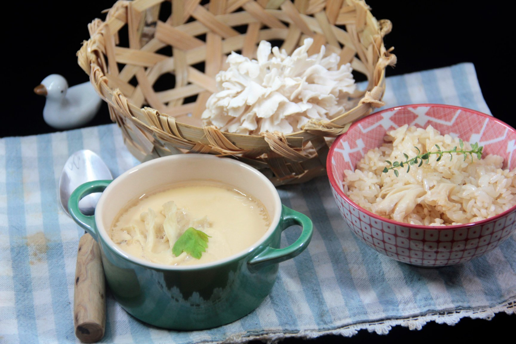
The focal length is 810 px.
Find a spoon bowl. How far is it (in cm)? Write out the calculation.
Pixel: (81, 175)
Endpoints: (69, 214), (90, 150)
Apparent size = √((90 − 69)² + (214 − 150)²) = 67 px
True size ≈ 4.5 cm
Depth = focal length × true size / apparent size = 810 × 4.5 / 67 = 54.4 cm
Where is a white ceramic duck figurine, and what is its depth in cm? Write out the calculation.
Pixel: (67, 102)
Endpoints: (34, 90), (96, 113)
Apparent size = √((96 − 34)² + (113 − 90)²) = 66 px
True size ≈ 5.1 cm
Depth = focal length × true size / apparent size = 810 × 5.1 / 66 = 62.6 cm
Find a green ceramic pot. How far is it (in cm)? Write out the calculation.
Pixel: (190, 282)
Endpoints: (70, 214), (301, 251)
Apparent size = √((301 − 70)² + (251 − 214)²) = 234 px
True size ≈ 12.7 cm
Depth = focal length × true size / apparent size = 810 × 12.7 / 234 = 44.0 cm
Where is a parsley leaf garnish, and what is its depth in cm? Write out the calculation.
Pixel: (191, 243)
Endpoints: (172, 250), (210, 236)
Apparent size = √((210 − 172)² + (250 − 236)²) = 40 px
True size ≈ 2.2 cm
Depth = focal length × true size / apparent size = 810 × 2.2 / 40 = 44.6 cm
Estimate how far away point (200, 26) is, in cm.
60.7
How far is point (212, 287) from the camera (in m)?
0.420
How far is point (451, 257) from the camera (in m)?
0.437
